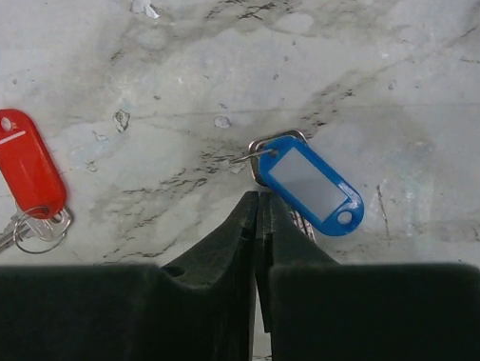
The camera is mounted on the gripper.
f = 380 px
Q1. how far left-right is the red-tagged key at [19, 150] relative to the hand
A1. left: 0.101 m

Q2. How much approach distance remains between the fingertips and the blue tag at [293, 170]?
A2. approximately 0.007 m

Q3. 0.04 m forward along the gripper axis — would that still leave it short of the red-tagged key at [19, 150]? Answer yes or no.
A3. no

